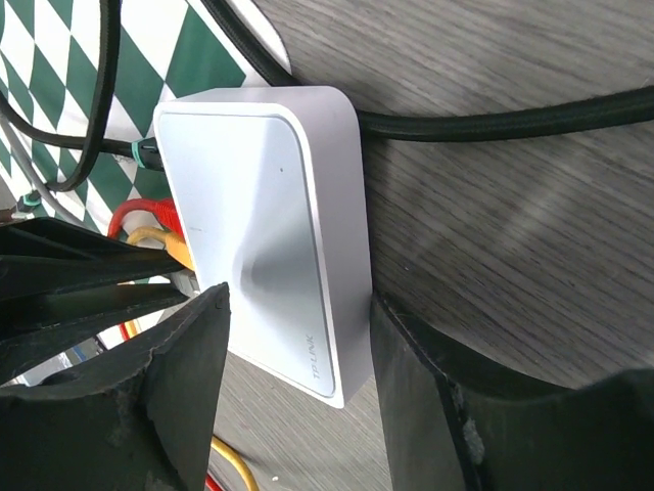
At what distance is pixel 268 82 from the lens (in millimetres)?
145

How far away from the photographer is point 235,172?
0.131 m

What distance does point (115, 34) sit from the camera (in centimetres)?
18.8

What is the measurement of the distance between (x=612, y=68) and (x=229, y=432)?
27.1 centimetres

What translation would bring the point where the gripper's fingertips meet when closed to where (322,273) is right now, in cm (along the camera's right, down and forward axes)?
(1.0, -0.9, -2.2)

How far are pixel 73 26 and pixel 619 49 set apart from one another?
0.239m

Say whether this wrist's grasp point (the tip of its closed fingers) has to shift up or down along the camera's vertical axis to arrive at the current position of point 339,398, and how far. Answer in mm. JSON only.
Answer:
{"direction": "down", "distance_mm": 34}

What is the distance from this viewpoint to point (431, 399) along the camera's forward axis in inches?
2.95

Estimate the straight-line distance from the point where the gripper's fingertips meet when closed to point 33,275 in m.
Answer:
0.107

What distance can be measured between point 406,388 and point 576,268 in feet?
0.170

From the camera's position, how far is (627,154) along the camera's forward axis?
0.093 m

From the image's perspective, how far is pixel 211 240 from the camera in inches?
6.18

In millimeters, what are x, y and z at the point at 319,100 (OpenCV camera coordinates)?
(-2, -38, 116)

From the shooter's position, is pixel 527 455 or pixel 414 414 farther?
pixel 414 414

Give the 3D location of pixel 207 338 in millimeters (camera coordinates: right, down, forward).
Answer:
(-32, 24, 115)

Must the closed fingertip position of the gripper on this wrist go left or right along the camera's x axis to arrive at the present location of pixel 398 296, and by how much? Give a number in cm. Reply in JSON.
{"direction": "right", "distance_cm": 3.4}

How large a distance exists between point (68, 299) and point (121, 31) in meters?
0.123

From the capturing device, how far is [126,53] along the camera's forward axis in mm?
196

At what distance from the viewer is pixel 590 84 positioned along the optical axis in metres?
0.093

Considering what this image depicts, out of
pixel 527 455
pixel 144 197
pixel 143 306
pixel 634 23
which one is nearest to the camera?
pixel 527 455

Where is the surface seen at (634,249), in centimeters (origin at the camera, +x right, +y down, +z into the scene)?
(6.7, 0.1, 9.9)

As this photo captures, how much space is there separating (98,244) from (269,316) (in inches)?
4.42

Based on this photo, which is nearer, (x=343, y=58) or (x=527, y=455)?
(x=527, y=455)

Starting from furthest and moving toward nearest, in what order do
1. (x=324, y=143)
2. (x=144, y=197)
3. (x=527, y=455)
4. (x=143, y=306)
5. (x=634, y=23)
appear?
(x=144, y=197), (x=143, y=306), (x=324, y=143), (x=634, y=23), (x=527, y=455)

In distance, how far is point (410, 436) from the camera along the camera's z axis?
89mm

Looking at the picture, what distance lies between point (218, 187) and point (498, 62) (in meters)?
0.086
